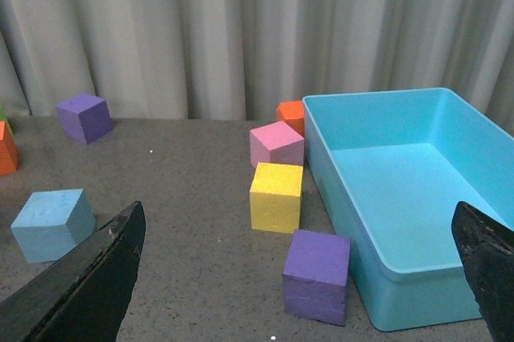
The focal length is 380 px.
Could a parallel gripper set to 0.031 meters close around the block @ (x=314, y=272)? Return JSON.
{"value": false}
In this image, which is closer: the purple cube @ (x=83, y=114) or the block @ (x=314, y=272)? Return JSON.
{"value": "block"}
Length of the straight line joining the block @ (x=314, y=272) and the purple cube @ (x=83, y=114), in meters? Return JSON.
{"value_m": 0.472}
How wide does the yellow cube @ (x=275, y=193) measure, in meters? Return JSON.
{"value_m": 0.060}
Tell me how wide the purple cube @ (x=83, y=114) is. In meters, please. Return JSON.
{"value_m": 0.085}
